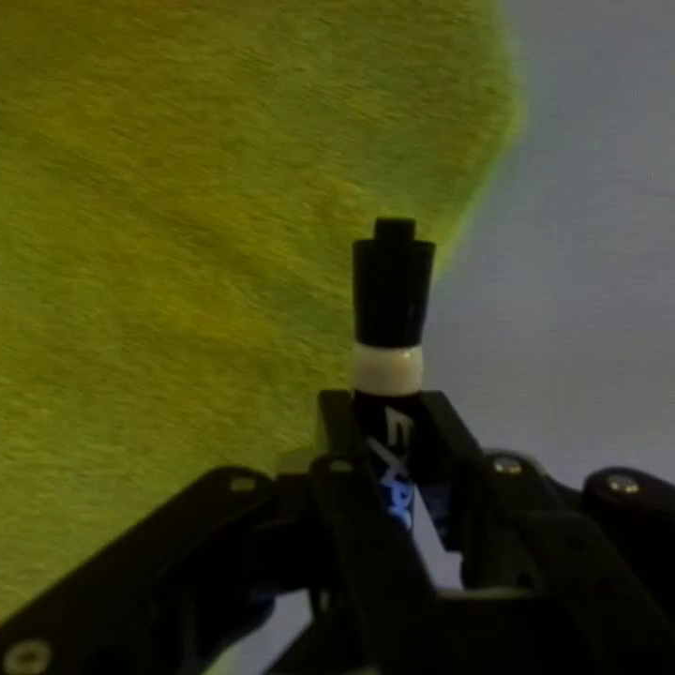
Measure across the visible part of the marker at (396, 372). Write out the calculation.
True size: about 1.6 cm
Edges: (353, 369), (421, 375)
Apparent size = sqrt((421 - 353)^2 + (375 - 369)^2) = 68 px
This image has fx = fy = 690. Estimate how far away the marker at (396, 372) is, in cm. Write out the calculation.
Distance = focal length * true size / apparent size = 690 * 1.6 / 68 = 16.2 cm
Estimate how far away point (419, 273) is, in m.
0.15
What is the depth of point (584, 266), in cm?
19.8
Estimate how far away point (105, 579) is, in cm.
9.6
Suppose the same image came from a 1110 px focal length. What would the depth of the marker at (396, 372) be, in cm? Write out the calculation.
Distance = focal length * true size / apparent size = 1110 * 1.6 / 68 = 26.1 cm
